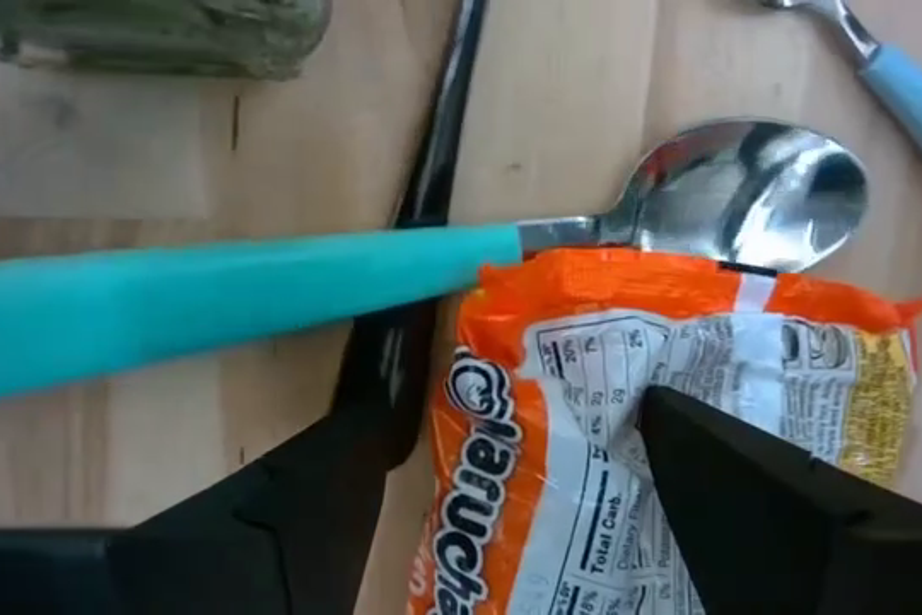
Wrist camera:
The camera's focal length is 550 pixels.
Sideways and up-down adjustment to point the claw at the teal-handled spoon at (224, 299)? -> left by 4.6 centimetres, up by 2.9 centimetres
how much do we translate the arm in the plane at right angles to the fingers to target the orange noodle packet at (600, 470) -> right by 1.3 centimetres, down by 0.3 centimetres
